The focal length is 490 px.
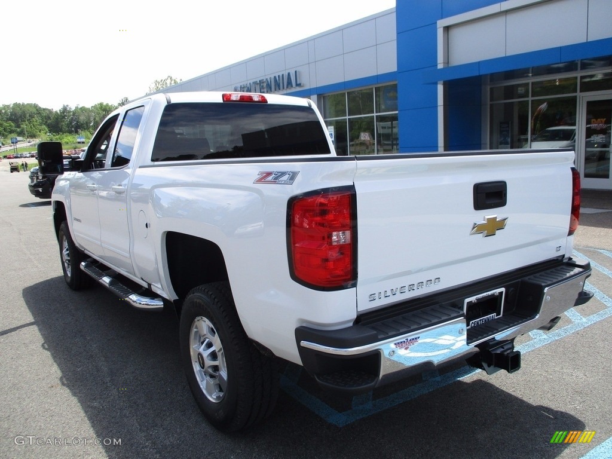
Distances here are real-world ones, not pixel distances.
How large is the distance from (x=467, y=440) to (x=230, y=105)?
10.6 feet

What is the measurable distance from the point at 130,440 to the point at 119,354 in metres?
1.43

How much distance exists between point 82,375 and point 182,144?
2039 mm

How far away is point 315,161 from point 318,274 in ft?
1.74

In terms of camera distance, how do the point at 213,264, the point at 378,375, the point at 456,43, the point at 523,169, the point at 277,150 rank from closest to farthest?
the point at 378,375 < the point at 523,169 < the point at 213,264 < the point at 277,150 < the point at 456,43

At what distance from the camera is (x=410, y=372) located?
239 cm

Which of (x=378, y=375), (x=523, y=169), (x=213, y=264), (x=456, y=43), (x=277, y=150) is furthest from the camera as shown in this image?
(x=456, y=43)

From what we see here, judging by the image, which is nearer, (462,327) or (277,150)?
(462,327)

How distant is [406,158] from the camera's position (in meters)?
2.47

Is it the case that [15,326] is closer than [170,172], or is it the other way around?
[170,172]

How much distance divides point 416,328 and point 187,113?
2768 millimetres

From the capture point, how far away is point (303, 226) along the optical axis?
229cm

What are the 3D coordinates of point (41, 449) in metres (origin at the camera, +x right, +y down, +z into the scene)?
(-1.63, 1.35, 3.04)

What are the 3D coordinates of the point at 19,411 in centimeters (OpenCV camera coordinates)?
(-202, 128, 347)

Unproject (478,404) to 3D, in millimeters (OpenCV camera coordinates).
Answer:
(1163, 1183, 3330)

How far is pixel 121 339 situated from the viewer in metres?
4.70

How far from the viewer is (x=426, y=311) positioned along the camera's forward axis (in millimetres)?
2580

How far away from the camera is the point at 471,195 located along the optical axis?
8.93 ft

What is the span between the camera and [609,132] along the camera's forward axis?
1272 centimetres

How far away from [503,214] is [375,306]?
105cm

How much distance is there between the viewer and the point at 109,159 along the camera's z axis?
4.68 metres

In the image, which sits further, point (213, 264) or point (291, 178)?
point (213, 264)

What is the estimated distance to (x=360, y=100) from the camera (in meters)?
19.1
